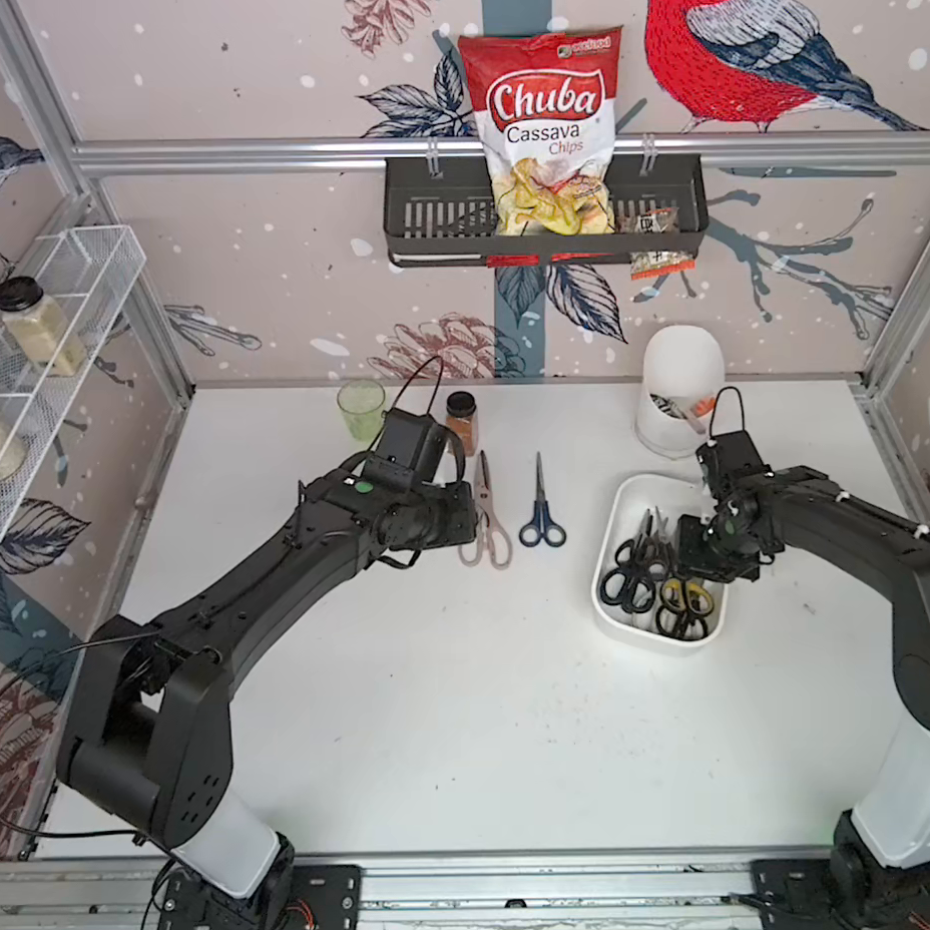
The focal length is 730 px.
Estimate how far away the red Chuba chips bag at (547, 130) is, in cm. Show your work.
Real size ≈ 15.6 cm
Edge pixels: (480, 130), (614, 130)
Size in the image = 614 - 480 = 134 px
Depth = focal length · real size / size in the image = 730 · 15.6 / 134 = 85.0 cm
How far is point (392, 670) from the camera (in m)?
0.910
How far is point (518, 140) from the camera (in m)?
0.844
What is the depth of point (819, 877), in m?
0.756
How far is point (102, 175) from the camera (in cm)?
97.5
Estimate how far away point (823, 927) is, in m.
0.728
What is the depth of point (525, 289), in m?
1.165
